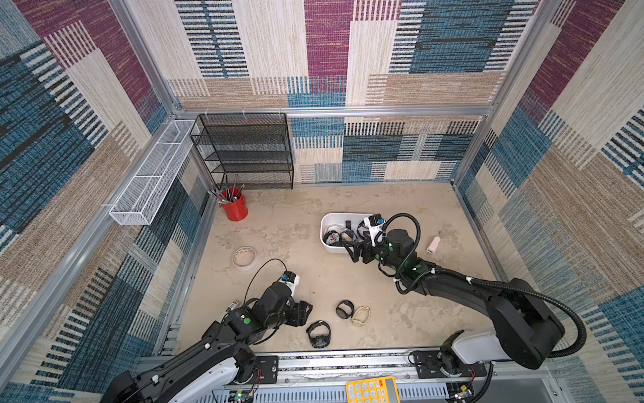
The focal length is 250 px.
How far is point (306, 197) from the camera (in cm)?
119.2
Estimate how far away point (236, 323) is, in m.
0.582
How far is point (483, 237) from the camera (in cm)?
107.7
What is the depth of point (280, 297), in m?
0.633
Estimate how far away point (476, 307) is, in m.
0.514
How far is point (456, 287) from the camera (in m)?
0.547
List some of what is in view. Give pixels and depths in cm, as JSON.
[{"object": "large black sport watch", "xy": [331, 237], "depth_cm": 102.3}, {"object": "black slim band watch", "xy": [345, 309], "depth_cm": 86.2}, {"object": "black chunky watch front", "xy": [319, 341], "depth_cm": 76.2}, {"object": "translucent blue watch", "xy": [347, 235], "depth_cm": 98.1}, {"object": "red pen cup", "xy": [236, 210], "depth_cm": 110.0}, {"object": "black wire shelf rack", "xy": [252, 150], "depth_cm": 111.8}]
